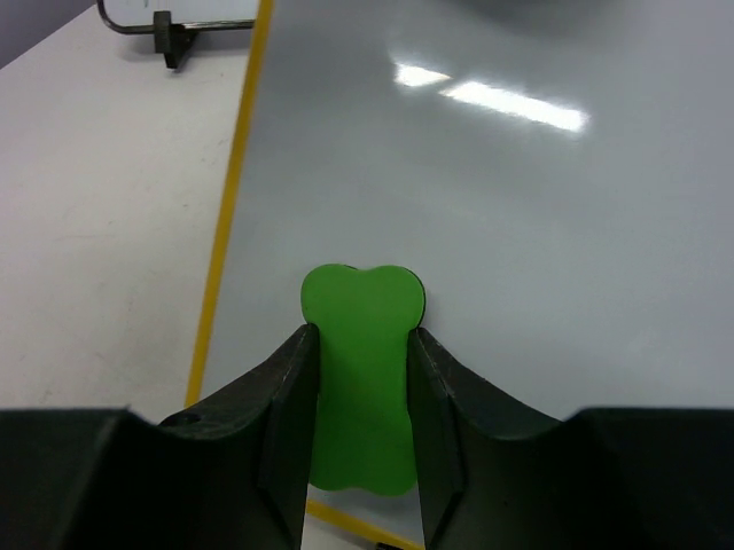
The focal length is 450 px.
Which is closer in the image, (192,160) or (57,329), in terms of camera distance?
(57,329)

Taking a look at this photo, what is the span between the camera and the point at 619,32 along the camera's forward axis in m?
0.119

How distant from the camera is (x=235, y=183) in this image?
0.166 metres

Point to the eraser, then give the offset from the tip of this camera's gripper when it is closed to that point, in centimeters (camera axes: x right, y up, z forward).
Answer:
(361, 305), offset (0.2, 0.9, -1.0)

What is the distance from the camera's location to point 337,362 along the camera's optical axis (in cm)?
13.8

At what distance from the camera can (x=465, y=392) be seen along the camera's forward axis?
0.088 m

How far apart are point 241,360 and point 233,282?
29 mm

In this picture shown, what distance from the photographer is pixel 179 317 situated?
24.3 centimetres

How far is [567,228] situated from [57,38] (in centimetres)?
48.9

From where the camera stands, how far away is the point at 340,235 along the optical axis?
0.150m

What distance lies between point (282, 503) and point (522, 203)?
0.098 meters

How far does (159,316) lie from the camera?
0.802ft

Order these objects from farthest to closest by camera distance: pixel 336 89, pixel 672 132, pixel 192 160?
pixel 192 160 → pixel 336 89 → pixel 672 132

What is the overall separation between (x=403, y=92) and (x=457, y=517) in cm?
11.9

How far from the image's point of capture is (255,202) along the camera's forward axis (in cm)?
16.3

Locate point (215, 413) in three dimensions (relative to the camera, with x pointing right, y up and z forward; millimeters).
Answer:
(-25, -24, 76)

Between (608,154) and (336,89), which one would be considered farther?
(336,89)

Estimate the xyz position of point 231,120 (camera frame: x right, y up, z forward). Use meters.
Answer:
(-0.097, 0.111, 0.328)
